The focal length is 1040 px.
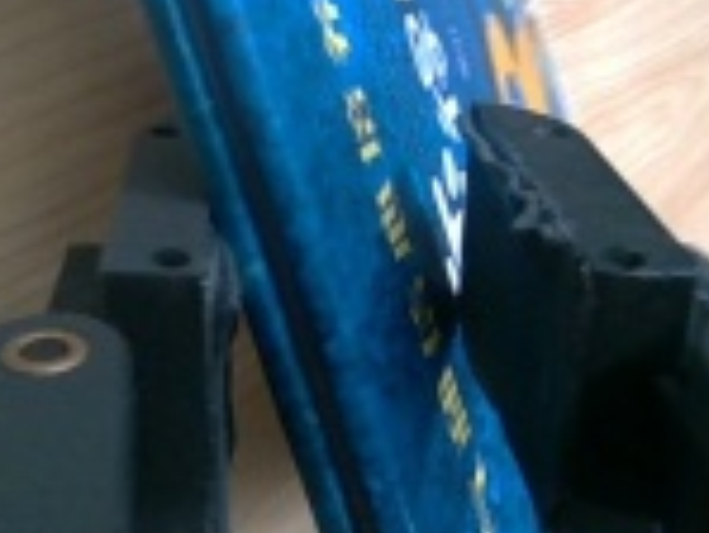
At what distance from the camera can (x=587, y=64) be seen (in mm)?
392

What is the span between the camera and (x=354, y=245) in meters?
0.095

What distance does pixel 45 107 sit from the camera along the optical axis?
0.191 m

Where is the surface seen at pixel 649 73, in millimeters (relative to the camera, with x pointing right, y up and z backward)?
(122, 81, -441)

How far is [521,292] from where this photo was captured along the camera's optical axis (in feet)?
0.312

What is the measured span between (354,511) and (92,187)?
12.7cm

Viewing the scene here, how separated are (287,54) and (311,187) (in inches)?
0.50

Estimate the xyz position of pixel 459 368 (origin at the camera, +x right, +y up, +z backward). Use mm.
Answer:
(11, -11, -119)

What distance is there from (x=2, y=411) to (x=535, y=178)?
5.3cm

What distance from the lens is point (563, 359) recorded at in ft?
0.281

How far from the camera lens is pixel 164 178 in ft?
0.306

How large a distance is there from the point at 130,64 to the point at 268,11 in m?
0.127

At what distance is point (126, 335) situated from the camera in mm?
79

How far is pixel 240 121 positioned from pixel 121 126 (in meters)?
0.127

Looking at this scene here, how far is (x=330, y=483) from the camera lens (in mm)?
88

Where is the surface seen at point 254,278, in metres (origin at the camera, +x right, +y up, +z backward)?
(-0.009, -0.001, -0.088)

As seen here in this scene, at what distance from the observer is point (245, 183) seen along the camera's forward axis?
8.7cm

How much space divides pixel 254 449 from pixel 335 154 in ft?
0.454
